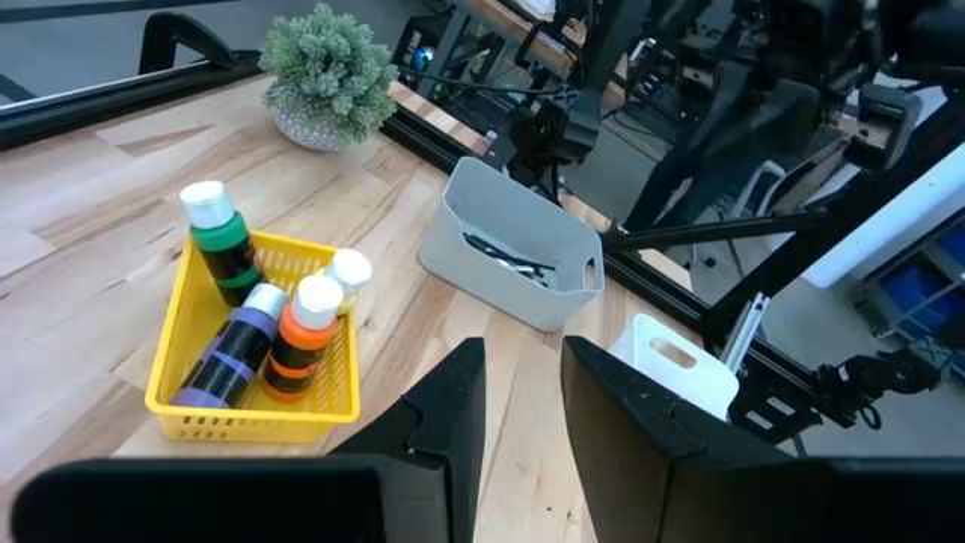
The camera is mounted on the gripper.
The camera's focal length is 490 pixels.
**Could the gripper sweep through the whole left half of the photo and hit the purple bottle located at (219,379)?**
yes

**If this image were spun half a turn, would the gripper appear right of the purple bottle located at (219,379)?**
no

**If the image gets a direction arrow showing which way the green bottle located at (219,228) must move to reach the gripper, does it point left or right?**
right

**Which way, left or right, would I slide the gripper in a photo edit to move it away from the green bottle located at (219,228)?**
right

